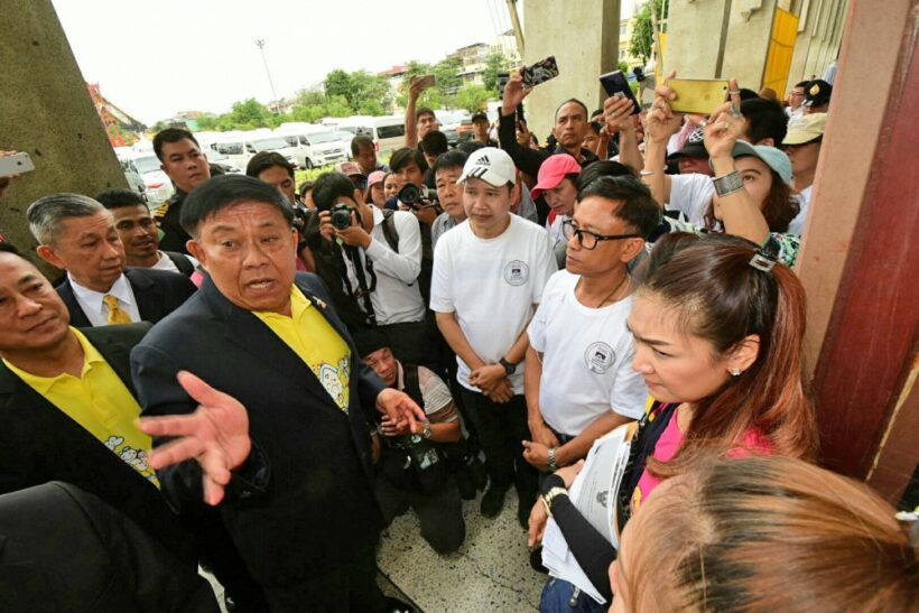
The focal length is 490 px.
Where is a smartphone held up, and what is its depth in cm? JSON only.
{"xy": [697, 94], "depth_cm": 118.3}
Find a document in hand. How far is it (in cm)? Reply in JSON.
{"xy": [590, 505], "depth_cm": 82.7}
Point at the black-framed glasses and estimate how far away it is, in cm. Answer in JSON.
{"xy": [588, 235], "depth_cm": 105.3}
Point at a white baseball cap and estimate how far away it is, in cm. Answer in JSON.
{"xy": [490, 167], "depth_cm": 133.3}
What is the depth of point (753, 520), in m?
0.484
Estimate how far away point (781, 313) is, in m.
0.706
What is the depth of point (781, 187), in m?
1.186
